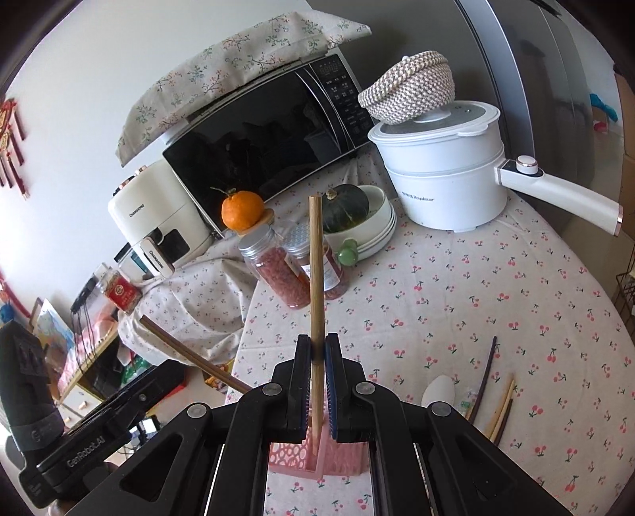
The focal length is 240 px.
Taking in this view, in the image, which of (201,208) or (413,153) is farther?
(201,208)

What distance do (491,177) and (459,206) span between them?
0.231 feet

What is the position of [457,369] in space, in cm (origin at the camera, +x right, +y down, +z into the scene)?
(15.3, 10.0, 22.6)

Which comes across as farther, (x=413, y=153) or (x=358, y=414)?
(x=413, y=153)

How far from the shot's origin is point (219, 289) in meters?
0.586

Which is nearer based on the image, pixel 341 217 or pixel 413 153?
pixel 413 153

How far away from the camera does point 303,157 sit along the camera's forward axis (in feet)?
1.623

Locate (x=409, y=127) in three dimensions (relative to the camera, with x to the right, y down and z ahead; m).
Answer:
(0.138, -0.232, 0.304)

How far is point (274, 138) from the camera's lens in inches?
17.76

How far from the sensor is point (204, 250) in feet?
1.959

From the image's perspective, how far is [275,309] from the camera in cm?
44.2

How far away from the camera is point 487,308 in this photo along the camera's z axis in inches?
9.90

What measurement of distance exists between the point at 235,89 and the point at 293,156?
0.668ft

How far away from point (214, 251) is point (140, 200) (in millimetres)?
242

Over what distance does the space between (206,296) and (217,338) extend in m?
0.147

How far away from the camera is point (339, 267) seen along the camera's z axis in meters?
0.375

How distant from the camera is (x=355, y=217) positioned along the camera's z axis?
0.390 meters

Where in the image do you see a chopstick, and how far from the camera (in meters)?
(316, 278), 0.122 meters
